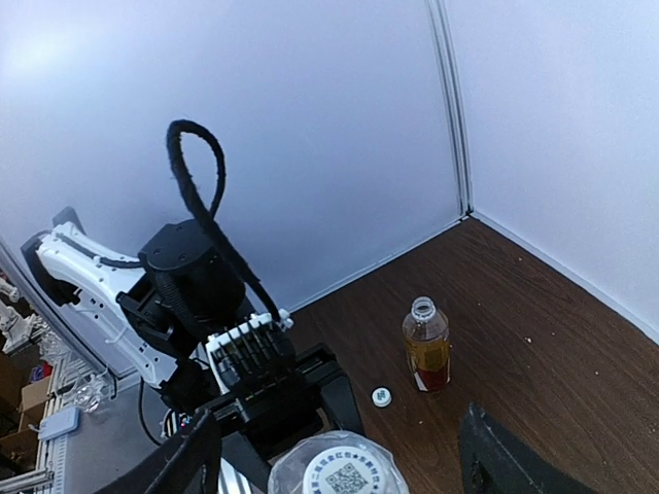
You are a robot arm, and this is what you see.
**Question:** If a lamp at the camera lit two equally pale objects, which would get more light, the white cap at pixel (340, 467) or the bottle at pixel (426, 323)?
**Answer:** the white cap

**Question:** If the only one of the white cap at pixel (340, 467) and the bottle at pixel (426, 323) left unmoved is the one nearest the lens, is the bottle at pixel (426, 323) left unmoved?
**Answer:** no

